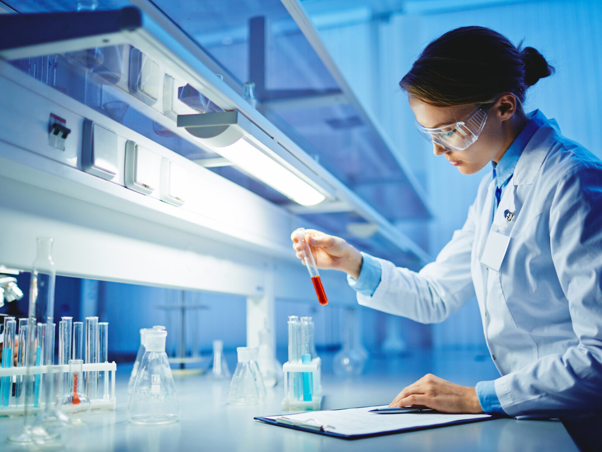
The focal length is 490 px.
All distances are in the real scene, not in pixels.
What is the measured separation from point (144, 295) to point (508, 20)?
3661mm

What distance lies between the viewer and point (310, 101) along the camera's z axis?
5.69 ft

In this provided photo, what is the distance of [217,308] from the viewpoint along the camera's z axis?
3855 millimetres

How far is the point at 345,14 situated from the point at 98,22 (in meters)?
4.21

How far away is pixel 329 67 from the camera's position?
147 cm

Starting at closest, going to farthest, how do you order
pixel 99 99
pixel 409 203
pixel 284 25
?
pixel 99 99 → pixel 284 25 → pixel 409 203

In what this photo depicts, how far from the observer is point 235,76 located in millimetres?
1521

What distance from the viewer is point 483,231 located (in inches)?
53.0

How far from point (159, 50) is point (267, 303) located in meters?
1.51

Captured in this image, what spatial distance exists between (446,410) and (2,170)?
0.98 m

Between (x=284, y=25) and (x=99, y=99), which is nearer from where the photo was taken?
(x=99, y=99)

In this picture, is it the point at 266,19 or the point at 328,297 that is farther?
the point at 328,297

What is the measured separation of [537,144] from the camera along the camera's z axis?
3.88 ft

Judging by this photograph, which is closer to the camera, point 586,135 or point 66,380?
point 66,380

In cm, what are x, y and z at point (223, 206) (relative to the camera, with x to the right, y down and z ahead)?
(-24, -6, 154)

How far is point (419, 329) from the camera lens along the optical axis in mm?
4648

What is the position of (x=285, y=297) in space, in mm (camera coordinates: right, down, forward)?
(-72, 340, 2334)

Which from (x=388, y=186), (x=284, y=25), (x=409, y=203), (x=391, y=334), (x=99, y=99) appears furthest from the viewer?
(x=391, y=334)

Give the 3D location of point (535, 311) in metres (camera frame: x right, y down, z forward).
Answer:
(0.53, 0.19, 1.11)

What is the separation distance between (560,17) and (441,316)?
360 centimetres

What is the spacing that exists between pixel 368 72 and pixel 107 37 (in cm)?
394

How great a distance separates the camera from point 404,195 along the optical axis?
3.22 m

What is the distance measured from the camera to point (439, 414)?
1041 mm
